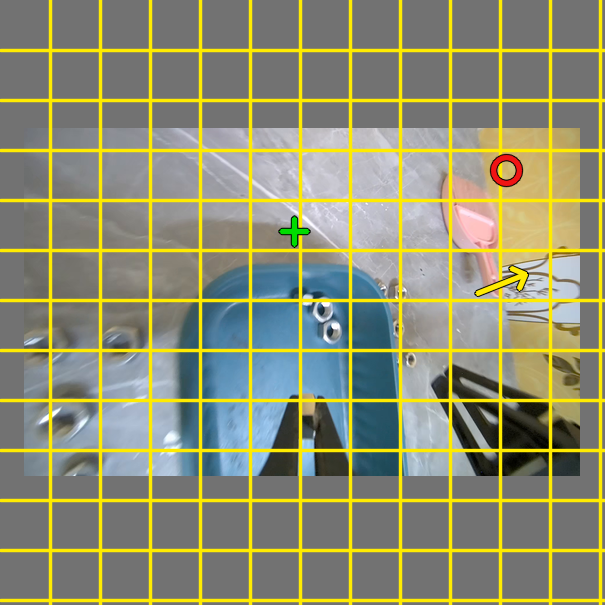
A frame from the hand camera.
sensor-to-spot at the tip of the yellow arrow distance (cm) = 43.3
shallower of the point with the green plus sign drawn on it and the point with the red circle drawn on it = point with the green plus sign drawn on it
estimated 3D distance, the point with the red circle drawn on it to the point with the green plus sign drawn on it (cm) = 56.1
